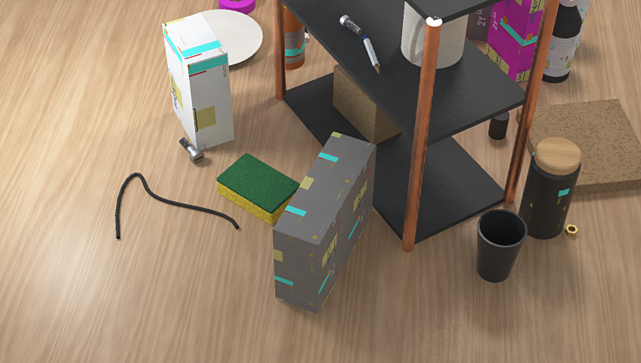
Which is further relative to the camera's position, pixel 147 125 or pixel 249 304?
pixel 147 125

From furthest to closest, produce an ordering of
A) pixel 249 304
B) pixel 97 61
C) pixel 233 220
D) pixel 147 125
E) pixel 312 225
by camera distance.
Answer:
pixel 97 61, pixel 147 125, pixel 233 220, pixel 249 304, pixel 312 225

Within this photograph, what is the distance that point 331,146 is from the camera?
138.6 centimetres

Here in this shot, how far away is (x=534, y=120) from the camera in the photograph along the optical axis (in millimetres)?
1607

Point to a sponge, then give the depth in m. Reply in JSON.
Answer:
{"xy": [257, 187], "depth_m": 1.490}

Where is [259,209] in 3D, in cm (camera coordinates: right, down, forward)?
(-9.0, 4.1, 147.4)

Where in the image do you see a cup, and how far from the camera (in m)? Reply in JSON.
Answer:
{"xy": [502, 233], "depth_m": 1.411}

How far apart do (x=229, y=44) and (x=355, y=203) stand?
50.9 cm

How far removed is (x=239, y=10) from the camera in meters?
1.810

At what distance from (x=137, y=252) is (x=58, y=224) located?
13.3 cm

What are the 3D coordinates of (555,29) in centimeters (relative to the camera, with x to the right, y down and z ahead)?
(38.2, -24.7, 162.5)

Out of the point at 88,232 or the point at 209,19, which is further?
the point at 209,19

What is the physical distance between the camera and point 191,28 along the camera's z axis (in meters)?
1.510

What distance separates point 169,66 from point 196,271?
0.344 m

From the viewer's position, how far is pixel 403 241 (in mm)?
1441

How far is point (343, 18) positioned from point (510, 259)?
42.1 cm

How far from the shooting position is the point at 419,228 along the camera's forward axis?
1.471 m

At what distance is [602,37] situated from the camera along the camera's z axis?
1.788 m

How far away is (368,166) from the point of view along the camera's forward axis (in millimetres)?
1384
